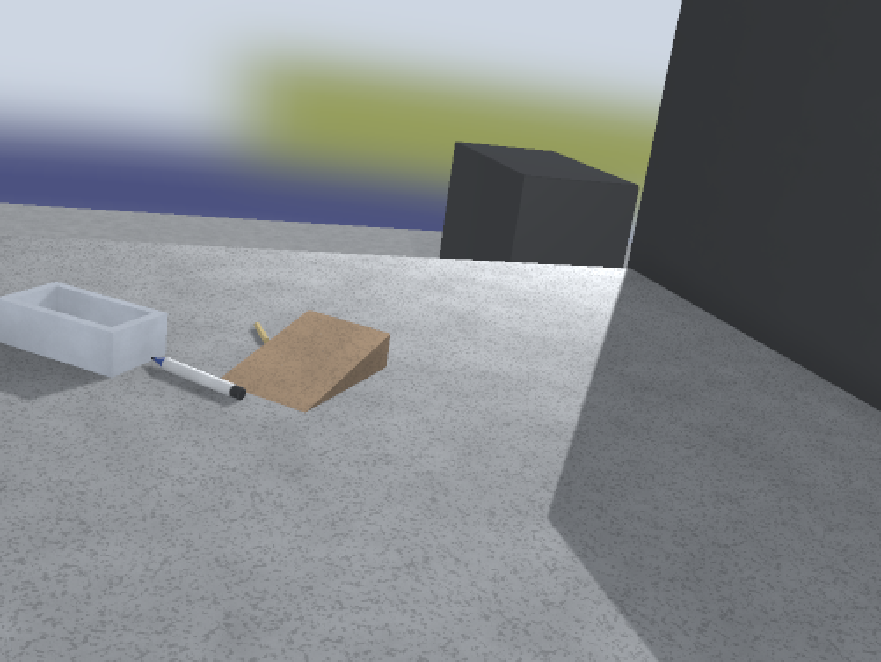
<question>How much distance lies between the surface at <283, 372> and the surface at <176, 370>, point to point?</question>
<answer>8.8 cm</answer>
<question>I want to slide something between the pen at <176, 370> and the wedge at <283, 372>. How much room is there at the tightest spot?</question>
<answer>0.8 cm</answer>
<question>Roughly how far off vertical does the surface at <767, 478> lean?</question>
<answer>90°</answer>
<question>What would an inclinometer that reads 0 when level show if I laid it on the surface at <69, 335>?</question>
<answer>90°</answer>
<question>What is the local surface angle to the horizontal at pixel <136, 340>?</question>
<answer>90°</answer>
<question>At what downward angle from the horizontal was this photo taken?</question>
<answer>18°</answer>
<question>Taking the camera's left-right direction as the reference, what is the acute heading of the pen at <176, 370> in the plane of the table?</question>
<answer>30°</answer>
